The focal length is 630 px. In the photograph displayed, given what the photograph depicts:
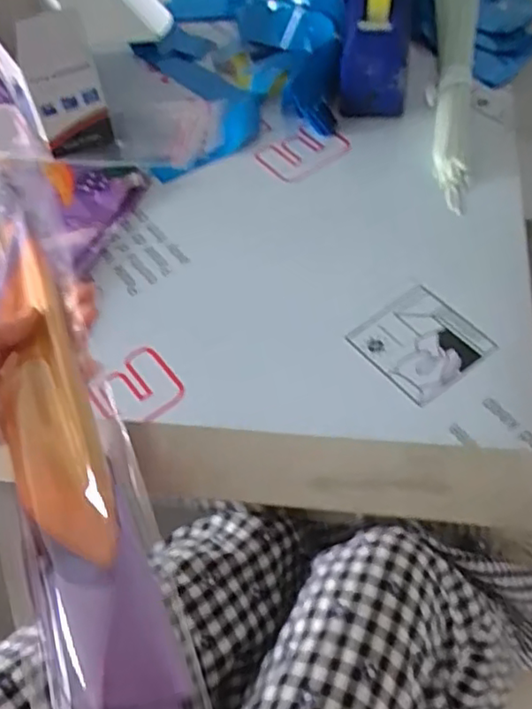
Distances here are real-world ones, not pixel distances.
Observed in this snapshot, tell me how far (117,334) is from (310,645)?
370 mm

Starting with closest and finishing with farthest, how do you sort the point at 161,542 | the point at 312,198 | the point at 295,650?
the point at 295,650
the point at 161,542
the point at 312,198

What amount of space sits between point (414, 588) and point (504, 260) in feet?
1.10

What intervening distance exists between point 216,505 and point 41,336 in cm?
20.0

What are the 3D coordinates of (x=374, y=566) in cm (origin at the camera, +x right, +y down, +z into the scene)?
(7.3, 14.3, 41.0)

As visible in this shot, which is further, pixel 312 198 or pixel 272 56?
pixel 272 56

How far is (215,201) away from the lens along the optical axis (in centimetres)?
68.4

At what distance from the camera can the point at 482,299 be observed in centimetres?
59.2

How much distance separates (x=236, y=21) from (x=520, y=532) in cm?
74.0

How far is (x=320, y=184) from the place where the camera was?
0.69m

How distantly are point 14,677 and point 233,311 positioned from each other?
1.340 feet

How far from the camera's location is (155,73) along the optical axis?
2.704 feet

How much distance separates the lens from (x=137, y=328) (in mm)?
641

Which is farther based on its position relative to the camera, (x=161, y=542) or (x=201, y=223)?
(x=201, y=223)

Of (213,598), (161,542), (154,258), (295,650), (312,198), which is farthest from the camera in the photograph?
(312,198)

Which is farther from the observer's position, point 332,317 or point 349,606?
point 332,317

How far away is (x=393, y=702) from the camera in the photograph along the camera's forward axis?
0.35 m

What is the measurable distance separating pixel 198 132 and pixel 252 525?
478 mm

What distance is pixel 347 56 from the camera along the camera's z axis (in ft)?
2.29

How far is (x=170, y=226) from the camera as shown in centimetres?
67.0

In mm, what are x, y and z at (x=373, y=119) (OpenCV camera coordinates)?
(120, -261, 719)

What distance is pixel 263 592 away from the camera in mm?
461

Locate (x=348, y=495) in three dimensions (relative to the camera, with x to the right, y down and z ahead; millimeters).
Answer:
(63, 107, 467)
